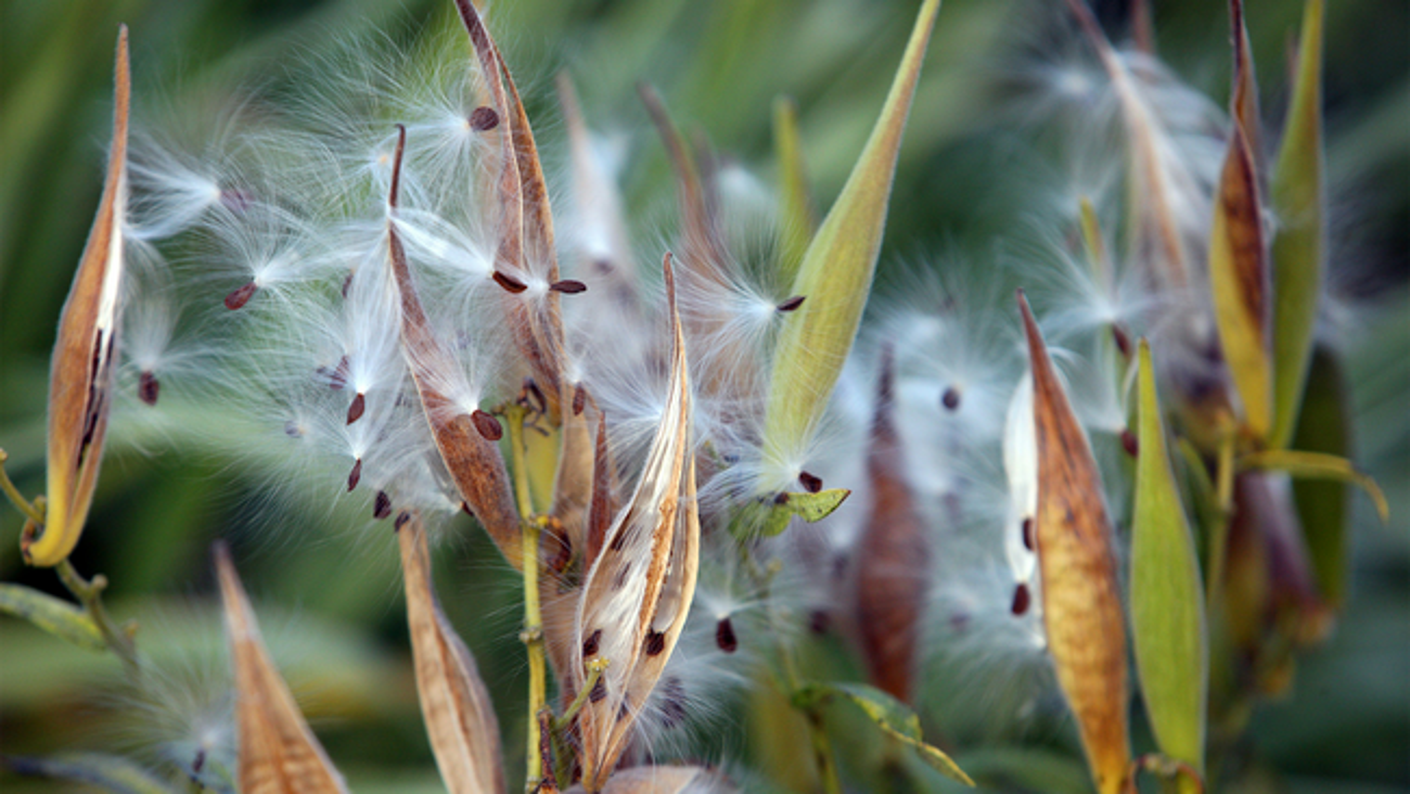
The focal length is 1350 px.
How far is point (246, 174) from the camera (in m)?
0.216
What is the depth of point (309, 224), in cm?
20.6
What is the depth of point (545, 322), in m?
0.191
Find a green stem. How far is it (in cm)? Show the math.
Pixel: (100, 615)
Opposite edges: (63, 560), (139, 675)
Span in pixels = √((139 − 63)² + (675 − 560)²) = 138 px
True span ≈ 2.1 cm
Depth = focal length × true span ÷ span in pixels = 1350 × 2.1 ÷ 138 = 20.5 cm
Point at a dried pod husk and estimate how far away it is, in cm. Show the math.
Pixel: (85, 356)
Opposite edges: (50, 565), (124, 27)
Span in pixels = √((124 − 50)² + (565 − 27)²) = 543 px
True span ≈ 8.2 cm
Depth = focal length × true span ÷ span in pixels = 1350 × 8.2 ÷ 543 = 20.4 cm
